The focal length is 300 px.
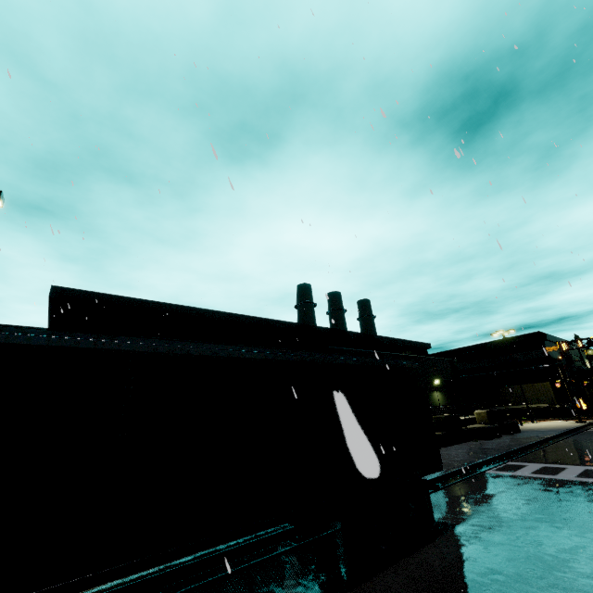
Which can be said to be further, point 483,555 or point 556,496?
point 556,496

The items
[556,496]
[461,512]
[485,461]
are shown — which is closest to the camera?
[461,512]

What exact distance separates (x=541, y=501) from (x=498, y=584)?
212 inches

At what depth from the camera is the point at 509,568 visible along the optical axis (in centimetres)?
530

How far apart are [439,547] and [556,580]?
2001mm

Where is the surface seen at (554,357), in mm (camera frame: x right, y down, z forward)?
(36716, 8635, 42188)

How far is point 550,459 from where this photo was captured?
1422cm

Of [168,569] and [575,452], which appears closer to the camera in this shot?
[168,569]

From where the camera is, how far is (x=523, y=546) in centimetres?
606

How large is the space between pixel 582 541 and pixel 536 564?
5.52 feet

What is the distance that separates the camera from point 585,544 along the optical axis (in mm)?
5941

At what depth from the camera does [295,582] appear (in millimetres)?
5383

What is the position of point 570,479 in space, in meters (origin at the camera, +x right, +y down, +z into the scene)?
(9.75, 6.52, 10.56)

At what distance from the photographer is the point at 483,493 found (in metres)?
9.73

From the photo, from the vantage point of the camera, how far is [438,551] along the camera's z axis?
6.10 m

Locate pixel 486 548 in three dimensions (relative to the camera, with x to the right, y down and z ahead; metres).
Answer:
(3.92, 5.17, 6.10)

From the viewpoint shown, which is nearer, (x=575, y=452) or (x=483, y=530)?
(x=483, y=530)

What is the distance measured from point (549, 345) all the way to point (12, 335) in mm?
56507

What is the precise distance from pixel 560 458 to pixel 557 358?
38.1 meters

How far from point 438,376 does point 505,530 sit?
2098 centimetres

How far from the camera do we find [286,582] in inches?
213

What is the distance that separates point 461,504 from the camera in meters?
8.83

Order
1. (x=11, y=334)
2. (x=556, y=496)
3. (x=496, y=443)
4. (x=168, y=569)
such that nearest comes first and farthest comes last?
(x=11, y=334) < (x=168, y=569) < (x=556, y=496) < (x=496, y=443)
